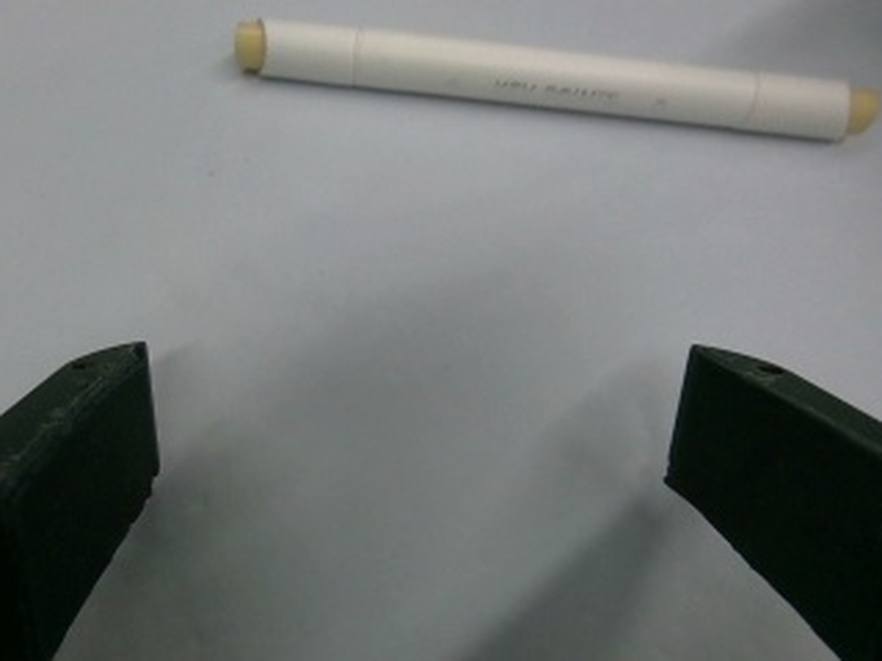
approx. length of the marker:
14.7cm
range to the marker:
13.6cm
